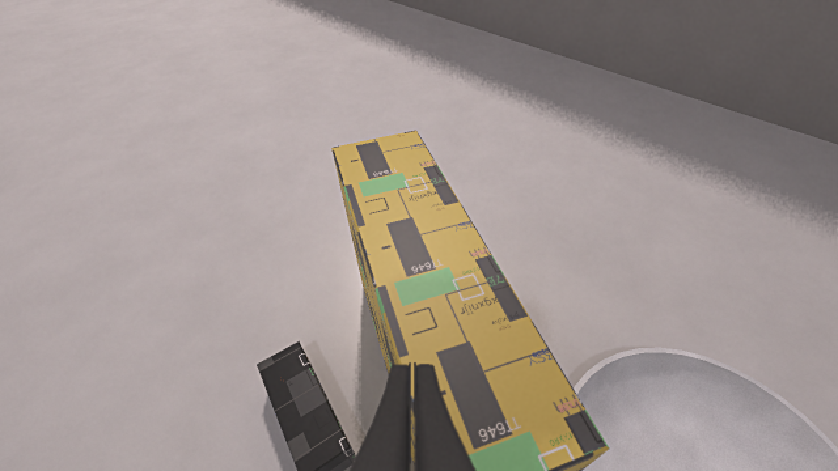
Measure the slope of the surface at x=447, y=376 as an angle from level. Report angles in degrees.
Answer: 0°
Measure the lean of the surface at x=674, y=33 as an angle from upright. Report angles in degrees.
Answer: 0°
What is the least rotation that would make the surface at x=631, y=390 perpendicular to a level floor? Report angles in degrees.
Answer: 52°
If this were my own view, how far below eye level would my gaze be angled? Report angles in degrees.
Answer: 47°
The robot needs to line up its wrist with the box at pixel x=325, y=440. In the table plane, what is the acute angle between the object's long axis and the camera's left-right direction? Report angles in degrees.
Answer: 57°
